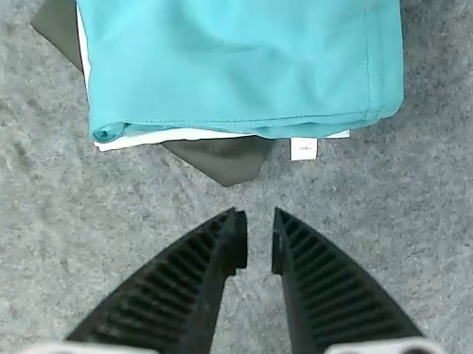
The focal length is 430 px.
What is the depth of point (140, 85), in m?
0.199
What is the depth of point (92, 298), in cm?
28.7
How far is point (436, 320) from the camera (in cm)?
28.3
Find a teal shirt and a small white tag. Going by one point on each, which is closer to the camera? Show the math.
Teal shirt: at (242, 33), depth ≈ 20.9 cm
Small white tag: at (300, 148), depth ≈ 26.7 cm
Comparison: 20.9 < 26.7
Answer: teal shirt
